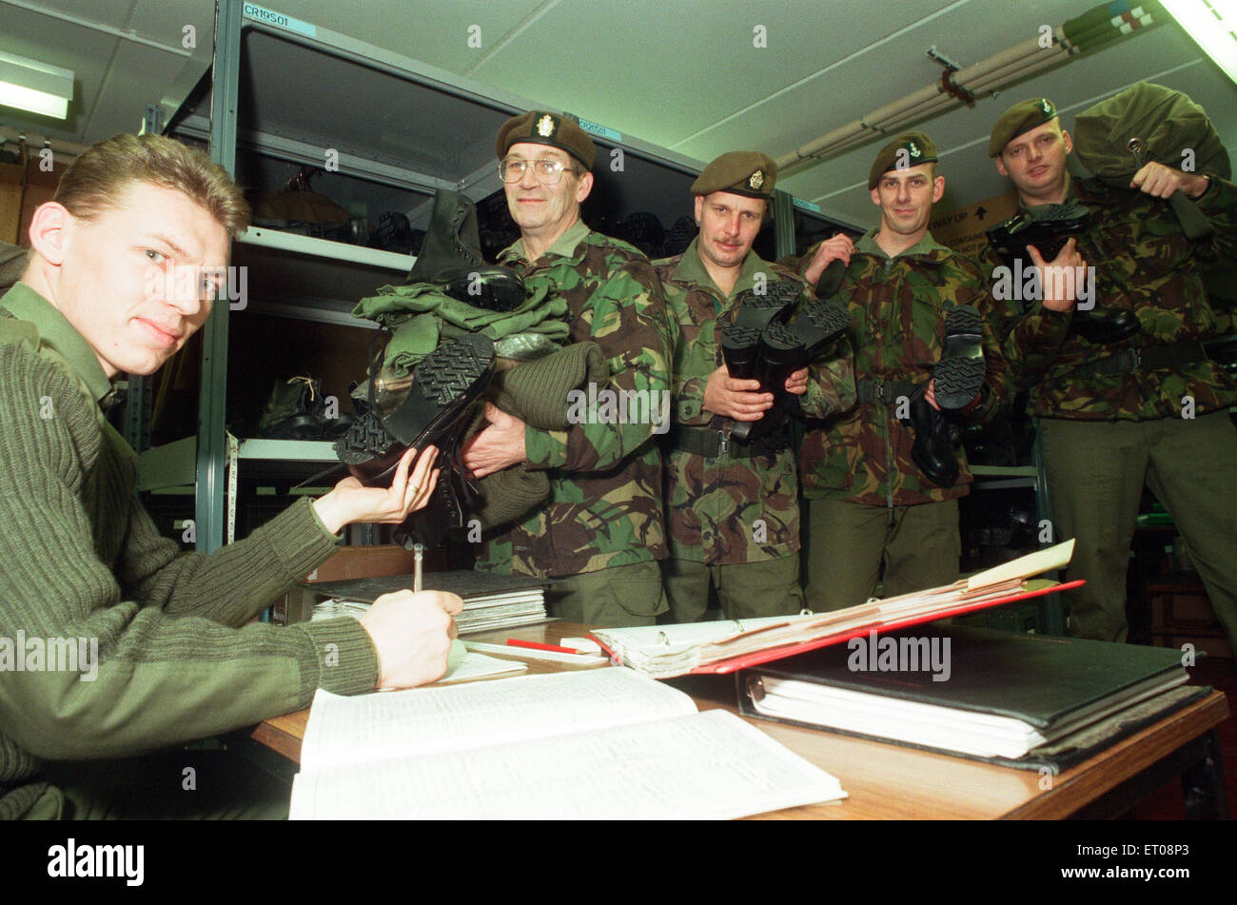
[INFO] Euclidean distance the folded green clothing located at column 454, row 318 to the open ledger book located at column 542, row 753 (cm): 88.1
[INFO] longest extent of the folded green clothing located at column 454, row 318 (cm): 34.4
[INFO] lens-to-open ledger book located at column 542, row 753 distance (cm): 68.5
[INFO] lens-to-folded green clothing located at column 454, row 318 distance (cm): 141.3
